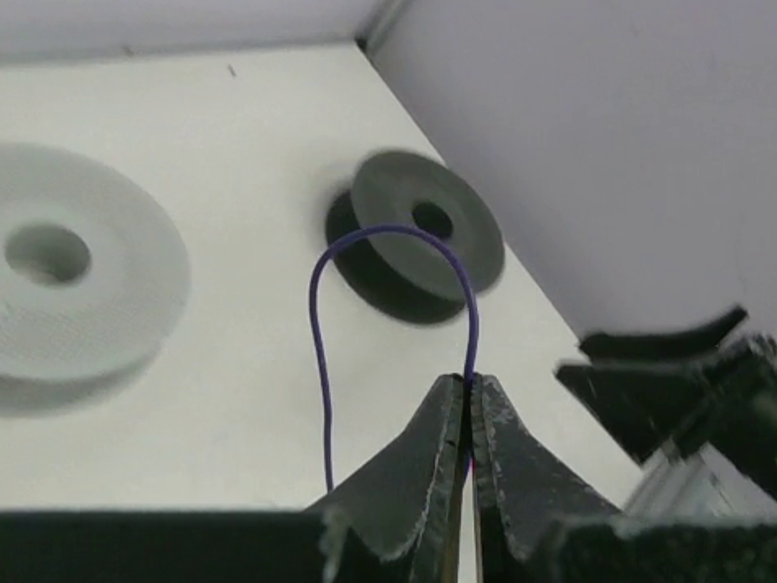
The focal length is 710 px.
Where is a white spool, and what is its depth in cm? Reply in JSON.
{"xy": [26, 253], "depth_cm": 50.6}
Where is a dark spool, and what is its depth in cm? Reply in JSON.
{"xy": [411, 192], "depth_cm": 77.9}
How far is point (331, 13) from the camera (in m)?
0.932
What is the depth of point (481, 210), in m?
0.839
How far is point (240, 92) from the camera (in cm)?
80.8
